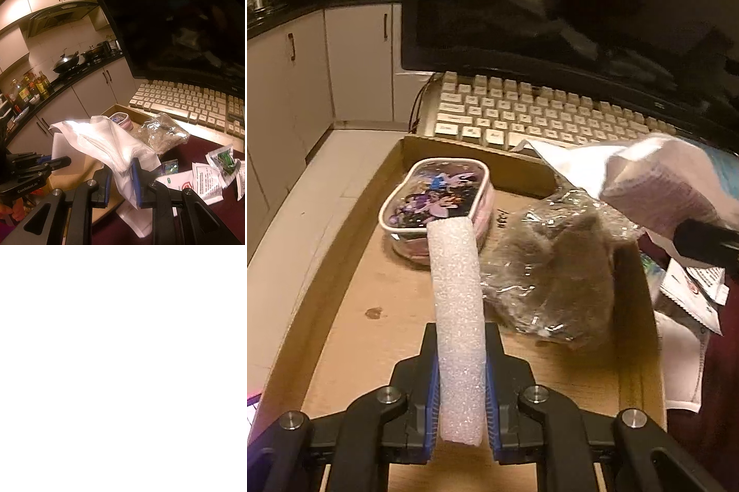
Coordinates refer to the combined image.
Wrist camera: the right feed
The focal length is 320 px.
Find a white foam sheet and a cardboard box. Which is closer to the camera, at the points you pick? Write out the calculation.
White foam sheet: at (457, 320), depth ≈ 9.5 cm
Cardboard box: at (339, 315), depth ≈ 19.0 cm
Comparison: 9.5 < 19.0
Closer to the camera: white foam sheet
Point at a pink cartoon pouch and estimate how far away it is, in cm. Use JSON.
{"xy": [438, 206], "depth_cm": 21.9}
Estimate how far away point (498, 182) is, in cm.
28.4
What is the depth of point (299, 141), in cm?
124.4
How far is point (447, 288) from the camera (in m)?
0.10
